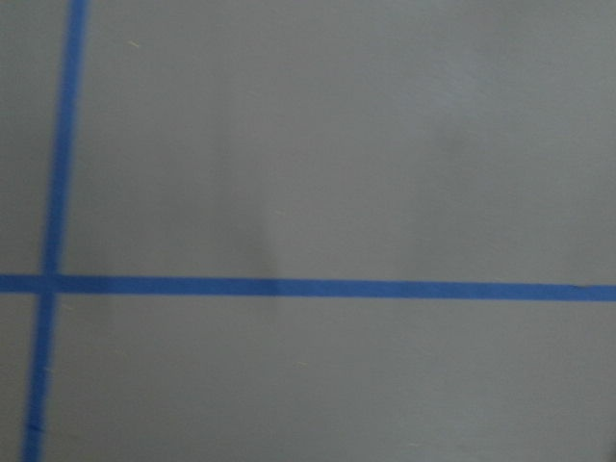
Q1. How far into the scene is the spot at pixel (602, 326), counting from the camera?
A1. 10.7 in, roughly.

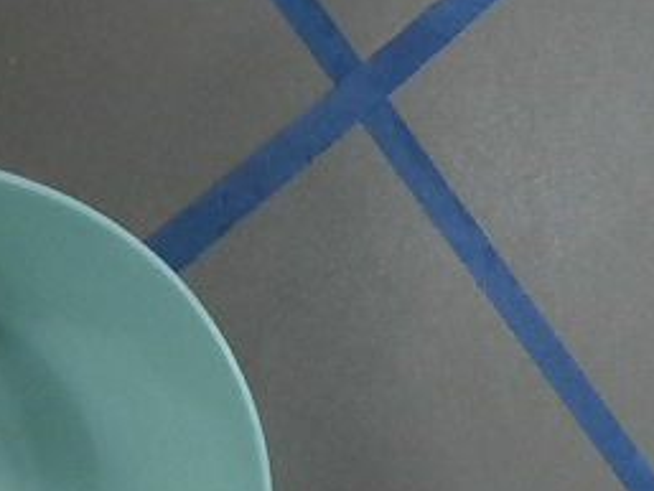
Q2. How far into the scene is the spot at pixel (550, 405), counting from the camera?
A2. 11.7 in, roughly.

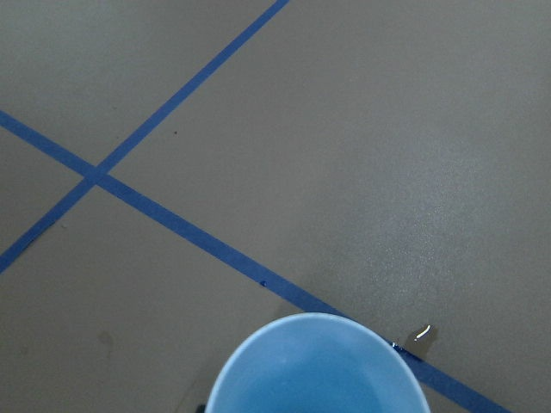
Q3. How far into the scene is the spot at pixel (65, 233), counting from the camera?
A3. 9.5 in, roughly.

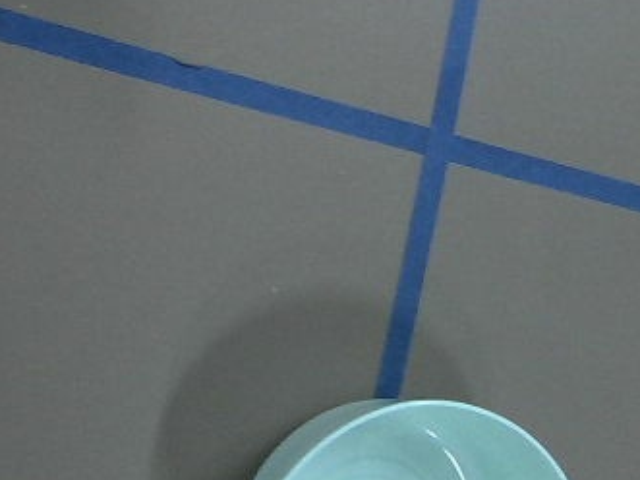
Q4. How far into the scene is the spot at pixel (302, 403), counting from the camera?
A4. 12.4 in, roughly.

